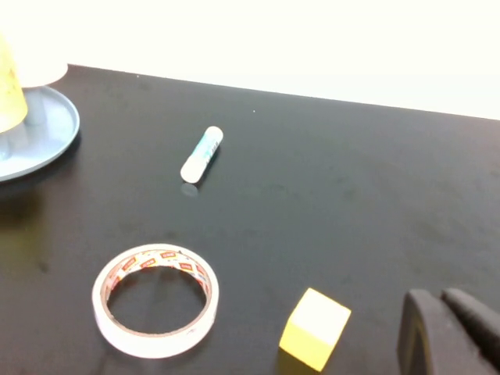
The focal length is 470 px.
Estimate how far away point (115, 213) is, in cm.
44.7
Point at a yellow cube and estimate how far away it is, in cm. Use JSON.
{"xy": [314, 329], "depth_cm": 32.7}
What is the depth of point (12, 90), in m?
0.429
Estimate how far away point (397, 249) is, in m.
0.457
